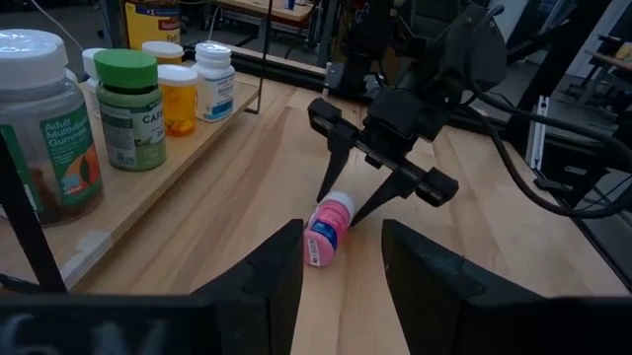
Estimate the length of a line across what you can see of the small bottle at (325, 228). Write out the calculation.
Physical size ~ 3.5 cm
Edges: (309, 221), (343, 236)
Size in pixels = sqrt((343 - 309)**2 + (236 - 221)**2) = 37 px
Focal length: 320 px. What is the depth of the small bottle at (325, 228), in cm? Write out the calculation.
Depth = focal length * physical size / size in pixels = 320 * 3.5 / 37 = 30.3 cm
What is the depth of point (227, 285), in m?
0.06
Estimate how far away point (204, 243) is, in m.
0.29
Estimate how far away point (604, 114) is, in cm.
408.9
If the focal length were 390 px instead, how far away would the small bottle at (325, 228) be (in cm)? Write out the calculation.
Depth = focal length * physical size / size in pixels = 390 * 3.5 / 37 = 36.9 cm
